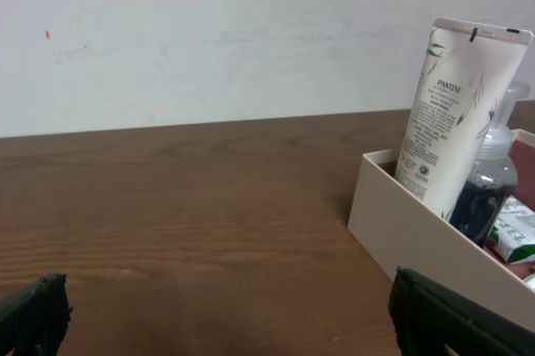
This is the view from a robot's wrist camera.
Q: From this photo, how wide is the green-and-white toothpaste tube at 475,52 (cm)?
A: That'd be about 5.4cm.
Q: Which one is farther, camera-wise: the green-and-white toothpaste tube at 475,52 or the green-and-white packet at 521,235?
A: That's the green-and-white packet.
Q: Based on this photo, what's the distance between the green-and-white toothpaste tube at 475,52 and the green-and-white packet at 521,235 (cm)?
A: My estimate is 19.1cm.
